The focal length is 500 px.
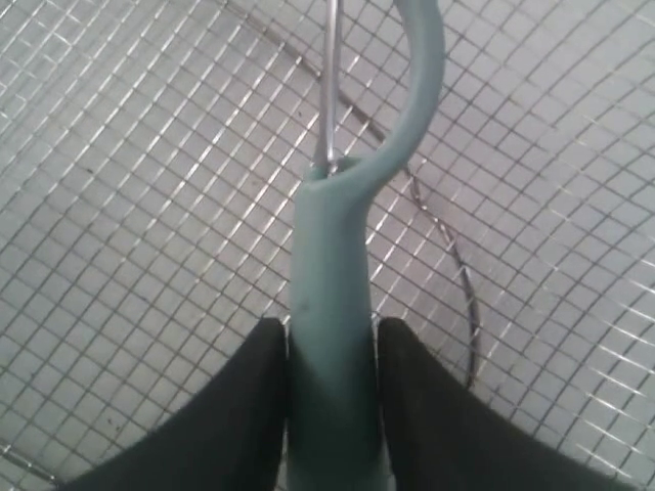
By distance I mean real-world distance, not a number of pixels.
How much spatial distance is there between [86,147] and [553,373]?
26.8 cm

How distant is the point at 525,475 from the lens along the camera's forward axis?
6.1 cm

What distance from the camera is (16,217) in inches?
10.55

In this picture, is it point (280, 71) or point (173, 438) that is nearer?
point (173, 438)

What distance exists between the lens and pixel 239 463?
70 millimetres

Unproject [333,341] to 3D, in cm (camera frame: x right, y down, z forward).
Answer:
(0.1, 2.5, 10.5)

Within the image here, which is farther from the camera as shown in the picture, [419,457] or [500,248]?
[500,248]

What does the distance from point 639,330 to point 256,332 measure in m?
0.229

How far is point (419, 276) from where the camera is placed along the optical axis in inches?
10.50

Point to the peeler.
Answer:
(328, 326)

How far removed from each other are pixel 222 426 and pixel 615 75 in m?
0.265

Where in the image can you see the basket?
[123,205]

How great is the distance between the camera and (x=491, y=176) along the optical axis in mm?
265

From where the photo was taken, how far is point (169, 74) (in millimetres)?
259

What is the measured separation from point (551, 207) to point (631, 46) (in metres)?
0.090

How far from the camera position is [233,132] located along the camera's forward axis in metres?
0.265

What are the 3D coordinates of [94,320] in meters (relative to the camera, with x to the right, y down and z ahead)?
(-0.125, 0.053, 0.273)

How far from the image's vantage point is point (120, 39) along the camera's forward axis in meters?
0.259
